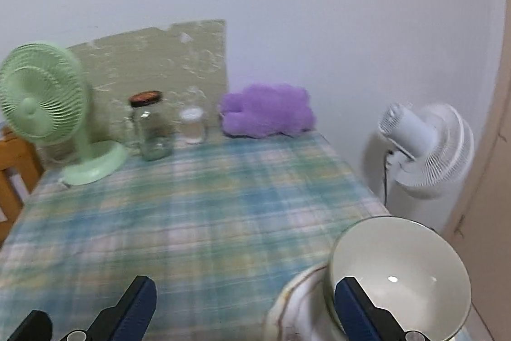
**Question:** What's the z-distance of the purple plush at pixel [258, 111] from the camera?
1: 1.350 m
2: 0.618 m
3: 0.282 m
4: 0.129 m
**Answer:** 2

**Question:** Using depth, how far is the white fan at pixel [434, 138] from the green fan at pixel [41, 89]?
1: 0.516 m
2: 1.542 m
3: 0.892 m
4: 2.665 m
**Answer:** 3

**Question:** Identify the one closer to the camera: the green fan at pixel [41, 89] or the white fan at pixel [434, 138].
1: the white fan
2: the green fan
**Answer:** 2

**Question:** How long is it, the purple plush at pixel [258, 111]?
1: 0.216 m
2: 0.067 m
3: 0.120 m
**Answer:** 1

**Question:** distance from camera to the bowl at pixel [409, 272]?
1: 0.516 m
2: 0.226 m
3: 0.150 m
4: 0.341 m
**Answer:** 2

